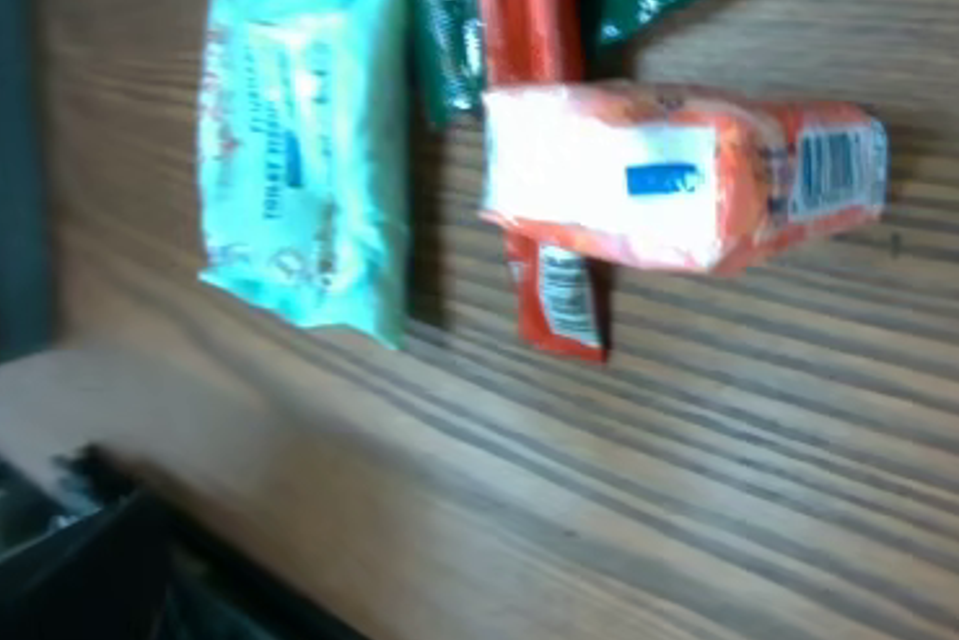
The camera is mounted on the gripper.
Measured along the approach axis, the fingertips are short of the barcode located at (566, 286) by 5.2 in.
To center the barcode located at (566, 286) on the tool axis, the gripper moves 0.1 in to the left and 1.5 in down.
